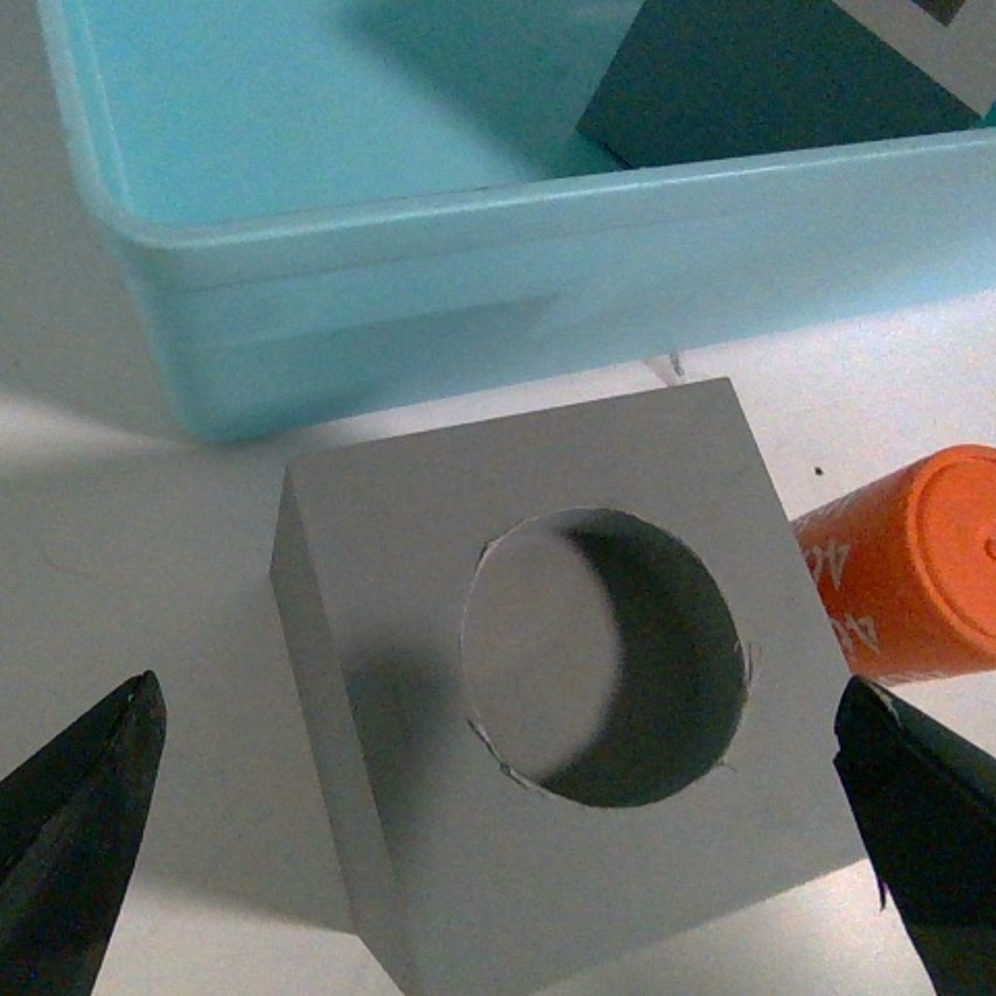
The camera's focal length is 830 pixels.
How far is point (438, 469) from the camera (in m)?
0.14
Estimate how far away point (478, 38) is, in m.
0.28
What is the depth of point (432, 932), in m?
0.12
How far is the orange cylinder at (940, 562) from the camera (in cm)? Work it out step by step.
Physical size ≈ 4.3 cm
Endpoints: (925, 459), (956, 673)
Size in pixels = √((956 − 925)² + (673 − 459)²) = 216 px
Distance = focal length × physical size ÷ size in pixels = 830 × 4.3 ÷ 216 = 16.5 cm
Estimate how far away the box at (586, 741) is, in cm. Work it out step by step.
Physical size ≈ 8.7 cm
Endpoints: (509, 418), (635, 947)
Size in pixels = √((635 − 509)² + (947 − 418)²) = 544 px
Distance = focal length × physical size ÷ size in pixels = 830 × 8.7 ÷ 544 = 13.3 cm
